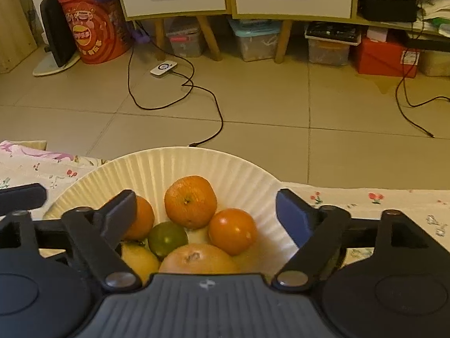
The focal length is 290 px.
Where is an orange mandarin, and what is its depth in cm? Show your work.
Location: (189, 202)
Opposite edges: (184, 177), (197, 229)
Apparent span = √((197 - 184)² + (229 - 177)²) = 54 px
True span ≈ 3.9 cm
Distance = focal length × true span / apparent span = 290 × 3.9 / 54 = 20.9 cm
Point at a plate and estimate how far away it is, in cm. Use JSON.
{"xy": [247, 169], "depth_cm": 21.7}
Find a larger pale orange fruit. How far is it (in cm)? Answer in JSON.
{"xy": [197, 259], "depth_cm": 16.2}
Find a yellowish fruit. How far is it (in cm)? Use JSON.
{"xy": [140, 259], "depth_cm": 17.3}
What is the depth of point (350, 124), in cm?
73.6
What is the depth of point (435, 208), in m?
0.19
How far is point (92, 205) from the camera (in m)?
0.22
